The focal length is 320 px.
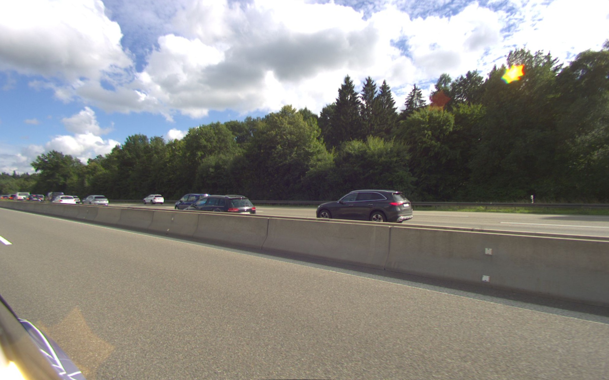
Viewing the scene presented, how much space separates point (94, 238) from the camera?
434 inches

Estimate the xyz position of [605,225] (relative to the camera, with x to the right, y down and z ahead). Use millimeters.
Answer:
(13635, 1606, 14136)

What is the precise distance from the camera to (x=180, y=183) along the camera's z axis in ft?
227

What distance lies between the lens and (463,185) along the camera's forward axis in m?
42.7

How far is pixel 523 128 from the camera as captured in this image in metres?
41.7

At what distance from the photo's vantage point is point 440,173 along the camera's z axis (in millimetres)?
45581

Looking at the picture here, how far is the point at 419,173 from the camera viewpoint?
4488 cm

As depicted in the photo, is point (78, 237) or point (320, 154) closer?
point (78, 237)

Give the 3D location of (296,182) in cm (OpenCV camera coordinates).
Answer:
(-46, -93, 4513)

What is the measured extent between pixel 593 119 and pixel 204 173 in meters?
55.4

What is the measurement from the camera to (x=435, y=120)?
45.3 metres

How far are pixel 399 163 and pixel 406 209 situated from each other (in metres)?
25.2

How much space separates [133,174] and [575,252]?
290ft

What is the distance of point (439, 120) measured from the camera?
44833mm

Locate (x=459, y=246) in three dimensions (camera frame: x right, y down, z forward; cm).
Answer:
(265, 93, 525)

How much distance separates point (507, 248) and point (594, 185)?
123 feet

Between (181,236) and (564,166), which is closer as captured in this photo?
(181,236)

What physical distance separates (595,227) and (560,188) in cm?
2674

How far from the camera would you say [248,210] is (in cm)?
1323

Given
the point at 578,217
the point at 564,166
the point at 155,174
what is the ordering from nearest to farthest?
the point at 578,217 → the point at 564,166 → the point at 155,174

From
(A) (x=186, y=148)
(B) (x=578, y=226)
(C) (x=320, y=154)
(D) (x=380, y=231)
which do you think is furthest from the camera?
(A) (x=186, y=148)

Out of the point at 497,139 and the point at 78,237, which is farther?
the point at 497,139

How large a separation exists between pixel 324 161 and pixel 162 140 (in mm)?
51183
